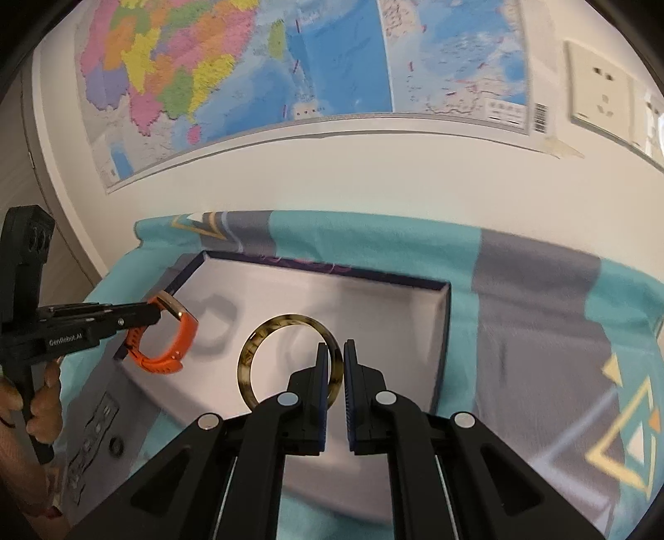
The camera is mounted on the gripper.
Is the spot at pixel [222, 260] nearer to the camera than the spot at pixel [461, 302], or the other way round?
spot at pixel [461, 302]
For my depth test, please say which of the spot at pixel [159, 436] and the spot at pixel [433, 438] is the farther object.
spot at pixel [159, 436]
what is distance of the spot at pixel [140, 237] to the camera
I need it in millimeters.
474
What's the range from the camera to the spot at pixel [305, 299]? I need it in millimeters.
249
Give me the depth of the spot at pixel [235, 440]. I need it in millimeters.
62
